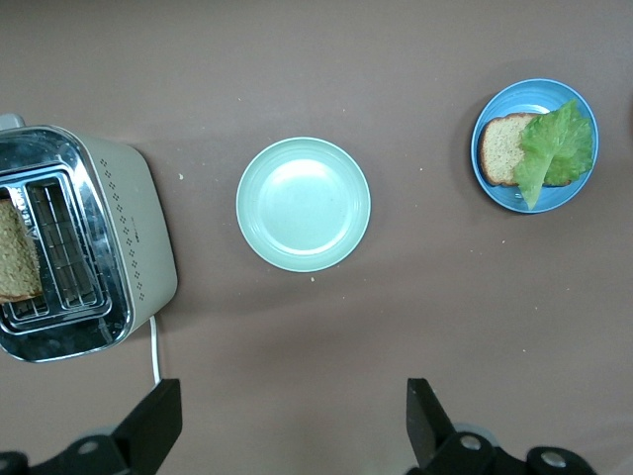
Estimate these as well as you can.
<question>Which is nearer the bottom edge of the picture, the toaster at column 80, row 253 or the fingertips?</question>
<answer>The fingertips are nearer the bottom of the picture than the toaster at column 80, row 253.</answer>
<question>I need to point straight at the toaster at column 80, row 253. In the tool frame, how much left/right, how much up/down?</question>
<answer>The gripper should go 25.5 cm left and 2.6 cm up.</answer>
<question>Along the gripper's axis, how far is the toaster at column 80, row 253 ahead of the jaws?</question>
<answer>26.0 cm from the fingertips.</answer>
